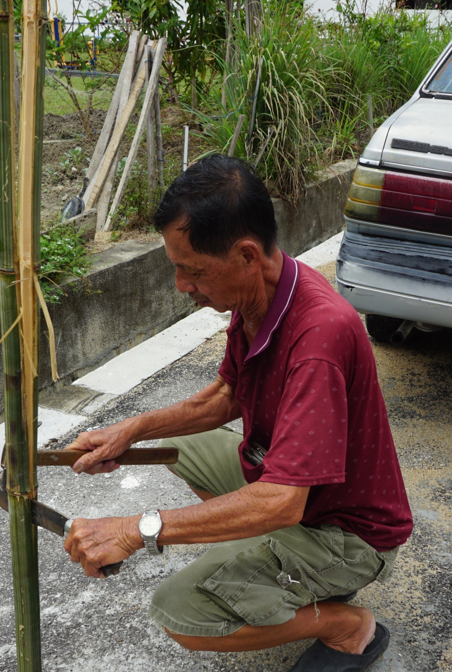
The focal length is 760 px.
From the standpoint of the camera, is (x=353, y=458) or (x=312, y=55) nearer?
(x=353, y=458)

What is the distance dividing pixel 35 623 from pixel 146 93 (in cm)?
436

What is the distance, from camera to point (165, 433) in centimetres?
232

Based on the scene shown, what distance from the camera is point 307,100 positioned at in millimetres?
6588

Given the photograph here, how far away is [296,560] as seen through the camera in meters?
1.88

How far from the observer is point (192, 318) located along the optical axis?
4709 millimetres

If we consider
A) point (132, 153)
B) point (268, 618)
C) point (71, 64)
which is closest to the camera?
point (268, 618)

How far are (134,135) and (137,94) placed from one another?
0.40 metres

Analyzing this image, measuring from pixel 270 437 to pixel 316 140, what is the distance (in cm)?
513

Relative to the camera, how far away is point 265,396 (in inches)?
78.0

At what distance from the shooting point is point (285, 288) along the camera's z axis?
1.87 metres

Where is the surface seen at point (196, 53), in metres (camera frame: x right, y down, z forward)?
(-0.27, -2.57, 7.00)

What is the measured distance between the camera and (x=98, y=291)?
4.58 metres

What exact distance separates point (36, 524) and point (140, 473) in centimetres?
128

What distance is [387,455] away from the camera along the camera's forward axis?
1967 millimetres

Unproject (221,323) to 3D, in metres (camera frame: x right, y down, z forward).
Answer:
(-0.03, -0.07, 4.61)

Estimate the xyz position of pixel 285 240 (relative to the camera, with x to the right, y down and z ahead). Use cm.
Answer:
(50, -80, 645)

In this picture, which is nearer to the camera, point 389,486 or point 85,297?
point 389,486

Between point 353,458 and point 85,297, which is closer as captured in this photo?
point 353,458

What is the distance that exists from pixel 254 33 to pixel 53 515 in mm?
6092

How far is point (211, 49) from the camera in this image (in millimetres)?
7127

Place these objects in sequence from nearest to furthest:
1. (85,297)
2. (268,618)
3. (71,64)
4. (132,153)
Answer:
1. (268,618)
2. (85,297)
3. (132,153)
4. (71,64)

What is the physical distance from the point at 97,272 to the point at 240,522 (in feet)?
9.97
